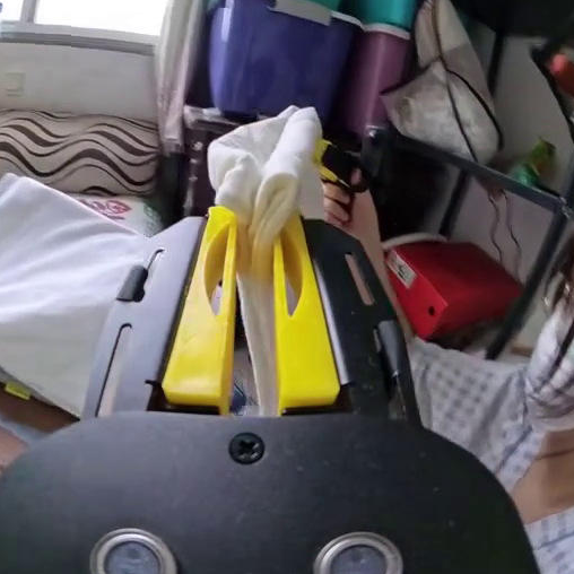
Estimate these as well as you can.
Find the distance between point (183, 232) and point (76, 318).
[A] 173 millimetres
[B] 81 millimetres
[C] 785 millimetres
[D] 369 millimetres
[D] 369 millimetres
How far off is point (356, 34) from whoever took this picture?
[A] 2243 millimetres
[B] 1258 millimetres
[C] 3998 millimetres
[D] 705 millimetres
[D] 705 millimetres
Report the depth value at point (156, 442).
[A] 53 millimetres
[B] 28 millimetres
[A] 53 millimetres
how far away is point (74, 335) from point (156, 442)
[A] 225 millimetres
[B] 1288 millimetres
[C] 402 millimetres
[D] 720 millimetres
[C] 402 millimetres
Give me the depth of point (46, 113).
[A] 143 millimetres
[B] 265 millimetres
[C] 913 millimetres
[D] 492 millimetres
[C] 913 millimetres
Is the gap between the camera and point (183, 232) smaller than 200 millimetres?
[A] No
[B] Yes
[B] Yes
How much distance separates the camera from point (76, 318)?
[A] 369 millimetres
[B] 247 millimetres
[A] 369 millimetres
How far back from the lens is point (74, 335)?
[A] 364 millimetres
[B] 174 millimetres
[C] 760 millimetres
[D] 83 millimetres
[A] 364 millimetres
